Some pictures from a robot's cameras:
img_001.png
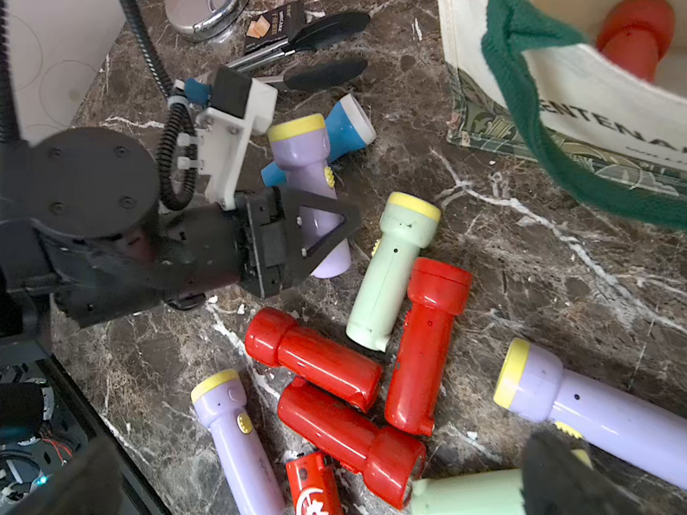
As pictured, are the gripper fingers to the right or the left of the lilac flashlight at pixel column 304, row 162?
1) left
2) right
2) right
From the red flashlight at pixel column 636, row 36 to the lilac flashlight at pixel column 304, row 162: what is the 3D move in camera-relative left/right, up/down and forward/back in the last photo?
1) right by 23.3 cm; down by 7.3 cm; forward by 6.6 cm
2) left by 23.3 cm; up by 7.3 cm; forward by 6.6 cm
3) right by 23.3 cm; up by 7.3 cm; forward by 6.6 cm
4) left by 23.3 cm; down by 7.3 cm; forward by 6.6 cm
4) left by 23.3 cm; down by 7.3 cm; forward by 6.6 cm
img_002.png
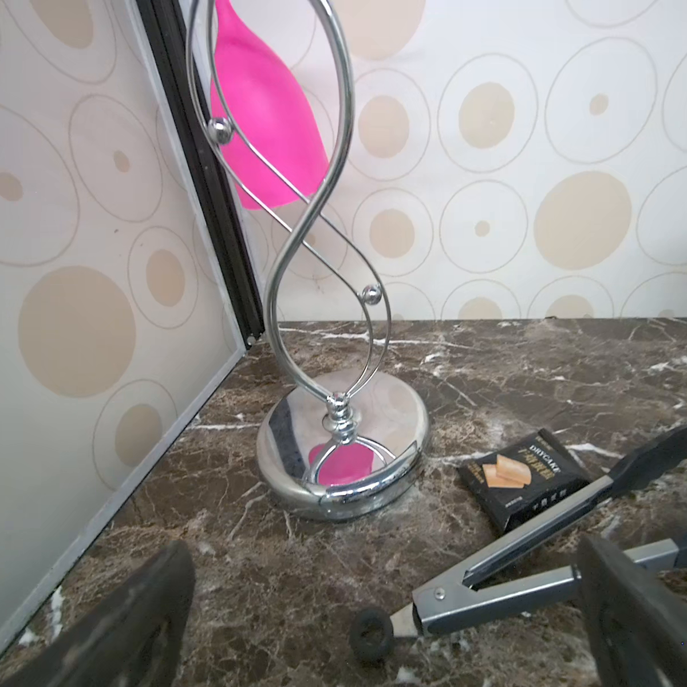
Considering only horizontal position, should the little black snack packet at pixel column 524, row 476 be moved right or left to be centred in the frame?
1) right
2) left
2) left
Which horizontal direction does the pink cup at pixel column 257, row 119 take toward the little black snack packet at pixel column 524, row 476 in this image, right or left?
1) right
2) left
1) right
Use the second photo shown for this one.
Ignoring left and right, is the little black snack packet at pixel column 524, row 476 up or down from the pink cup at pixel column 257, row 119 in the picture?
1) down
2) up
1) down
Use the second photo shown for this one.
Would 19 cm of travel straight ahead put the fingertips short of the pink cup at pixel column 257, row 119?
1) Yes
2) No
1) Yes
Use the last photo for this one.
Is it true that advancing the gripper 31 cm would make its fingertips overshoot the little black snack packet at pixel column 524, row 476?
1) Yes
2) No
1) Yes
